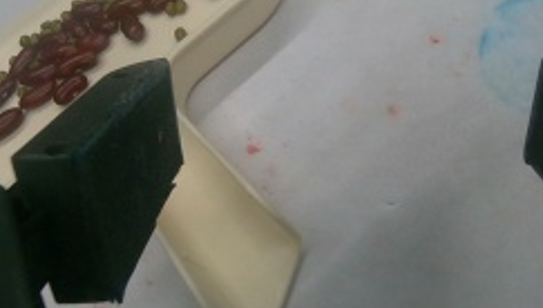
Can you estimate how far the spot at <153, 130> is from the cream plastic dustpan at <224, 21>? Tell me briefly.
Looks like 0.082 m.
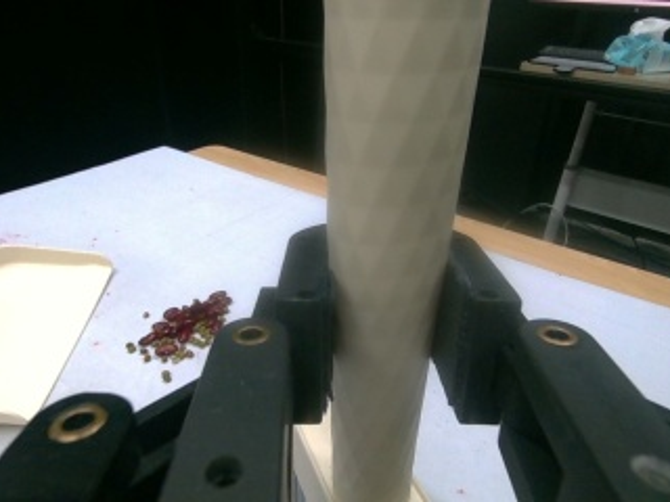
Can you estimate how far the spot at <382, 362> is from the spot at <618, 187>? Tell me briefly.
Looks like 1.727 m.
